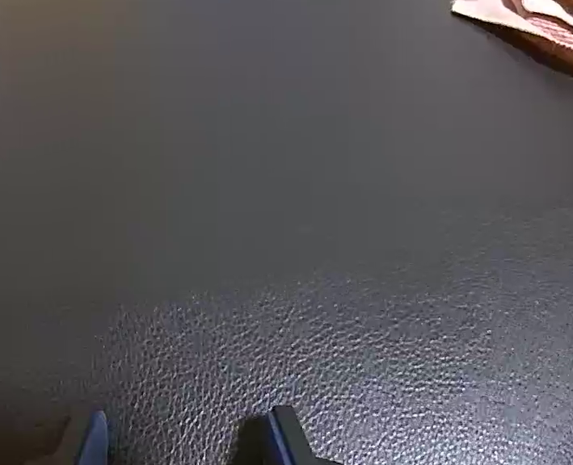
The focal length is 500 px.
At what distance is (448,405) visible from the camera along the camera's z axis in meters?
0.139

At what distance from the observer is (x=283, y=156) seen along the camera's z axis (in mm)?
191

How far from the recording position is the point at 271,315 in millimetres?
152

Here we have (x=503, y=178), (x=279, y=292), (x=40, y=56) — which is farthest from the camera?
(x=40, y=56)

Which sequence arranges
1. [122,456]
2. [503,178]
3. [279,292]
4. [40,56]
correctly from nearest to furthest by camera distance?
[122,456]
[279,292]
[503,178]
[40,56]

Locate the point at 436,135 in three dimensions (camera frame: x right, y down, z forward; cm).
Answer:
(6.6, -4.2, 20.7)

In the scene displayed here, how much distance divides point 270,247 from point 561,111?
0.180 m

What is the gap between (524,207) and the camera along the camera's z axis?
7.39 inches

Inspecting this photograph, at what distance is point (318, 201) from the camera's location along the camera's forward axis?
7.07 inches

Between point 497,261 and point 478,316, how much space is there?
25mm

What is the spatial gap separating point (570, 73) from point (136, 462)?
30.0 centimetres

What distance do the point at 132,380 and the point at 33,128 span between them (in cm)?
12.6

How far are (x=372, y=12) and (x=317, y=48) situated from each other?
2.28 inches

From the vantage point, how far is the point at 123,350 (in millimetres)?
140

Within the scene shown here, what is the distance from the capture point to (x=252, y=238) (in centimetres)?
16.8

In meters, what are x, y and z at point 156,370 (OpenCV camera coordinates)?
(-0.037, 0.040, 0.138)

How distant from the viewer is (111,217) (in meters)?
0.169

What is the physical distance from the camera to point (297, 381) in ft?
0.459

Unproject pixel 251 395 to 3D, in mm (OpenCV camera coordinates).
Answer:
(-9, 46, 136)

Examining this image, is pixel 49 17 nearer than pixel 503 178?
No

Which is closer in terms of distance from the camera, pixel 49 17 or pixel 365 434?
pixel 365 434

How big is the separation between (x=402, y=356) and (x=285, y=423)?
0.179 feet

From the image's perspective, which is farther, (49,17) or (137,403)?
(49,17)
